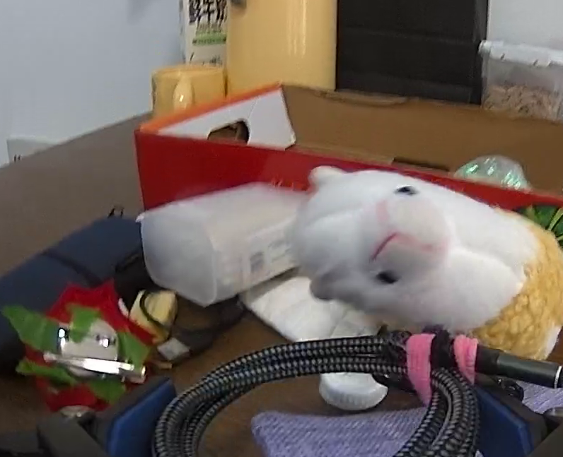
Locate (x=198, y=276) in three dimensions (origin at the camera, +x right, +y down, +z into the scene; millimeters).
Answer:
(-42, 24, 260)

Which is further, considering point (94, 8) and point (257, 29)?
point (94, 8)

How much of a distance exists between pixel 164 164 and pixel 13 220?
0.160 m

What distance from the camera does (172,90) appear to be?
2.002 ft

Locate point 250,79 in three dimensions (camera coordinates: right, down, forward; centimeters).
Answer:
(-4.0, -18.1, 62.0)

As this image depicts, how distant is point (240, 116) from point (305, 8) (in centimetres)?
18.9

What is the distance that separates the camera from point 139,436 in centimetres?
11.2

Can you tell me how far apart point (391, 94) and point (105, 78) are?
0.687 metres

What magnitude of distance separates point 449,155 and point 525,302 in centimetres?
34.7

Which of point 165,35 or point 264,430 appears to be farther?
point 165,35

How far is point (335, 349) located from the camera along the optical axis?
147 millimetres

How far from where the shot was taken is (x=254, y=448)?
19.6cm

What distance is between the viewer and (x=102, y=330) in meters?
0.212

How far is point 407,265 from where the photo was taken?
161mm

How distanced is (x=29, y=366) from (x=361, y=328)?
156 mm

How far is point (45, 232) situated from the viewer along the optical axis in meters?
0.388

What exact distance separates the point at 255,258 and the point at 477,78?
49.7 centimetres

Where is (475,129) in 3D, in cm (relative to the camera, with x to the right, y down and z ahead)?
(18.3, -9.6, 47.1)

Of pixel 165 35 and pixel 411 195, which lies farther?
pixel 165 35

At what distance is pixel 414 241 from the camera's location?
159 millimetres

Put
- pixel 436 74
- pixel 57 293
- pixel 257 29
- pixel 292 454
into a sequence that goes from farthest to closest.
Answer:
pixel 436 74 > pixel 257 29 > pixel 57 293 > pixel 292 454

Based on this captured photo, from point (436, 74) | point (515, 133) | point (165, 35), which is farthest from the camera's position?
point (165, 35)

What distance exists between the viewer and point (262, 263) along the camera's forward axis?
0.269 meters
